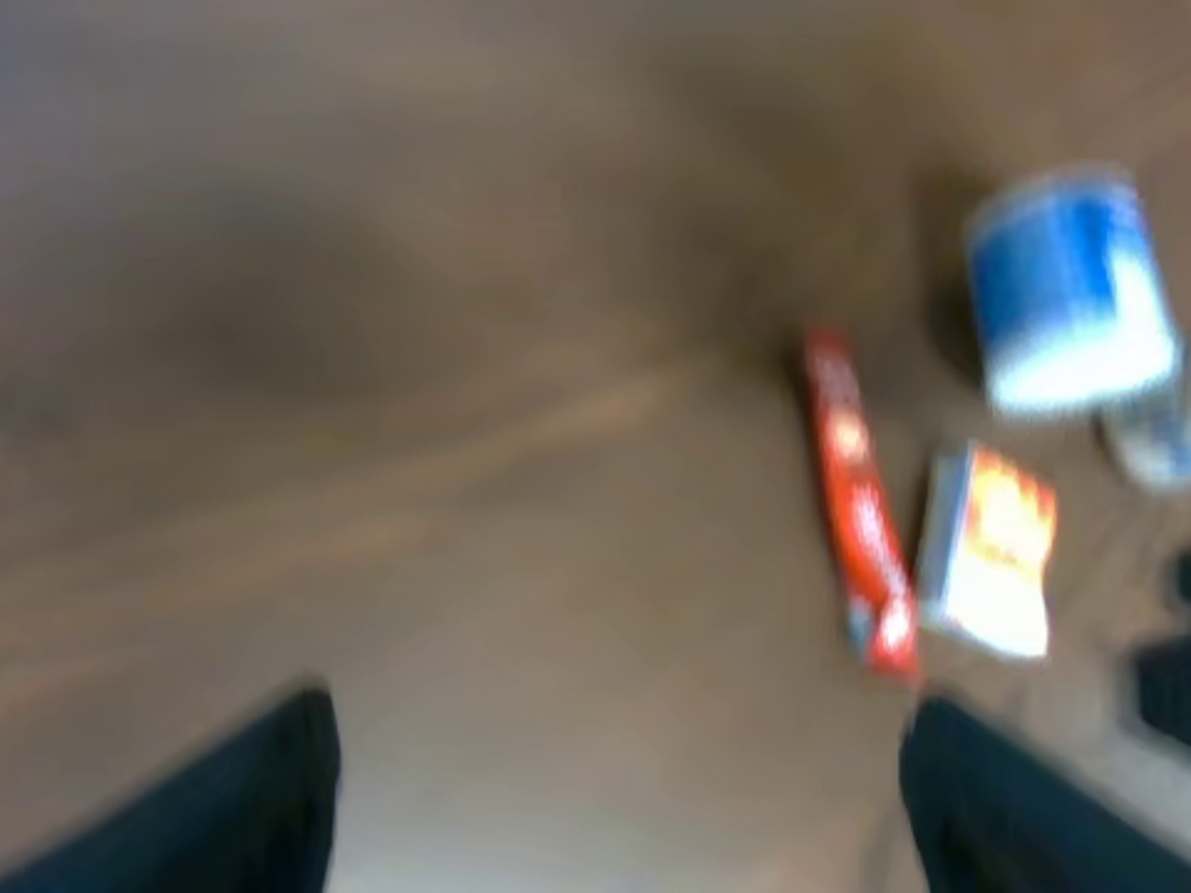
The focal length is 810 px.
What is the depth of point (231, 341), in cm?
29.2
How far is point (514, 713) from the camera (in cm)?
28.8
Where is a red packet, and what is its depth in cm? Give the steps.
Pixel: (882, 604)
Edges: (823, 333), (894, 670)
Span in pixels = √((894 − 823)² + (670 − 333)²) = 344 px
Actual span ≈ 15.4 cm
Depth = focal length × actual span ÷ span in pixels = 810 × 15.4 ÷ 344 = 36.3 cm
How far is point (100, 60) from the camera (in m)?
0.30
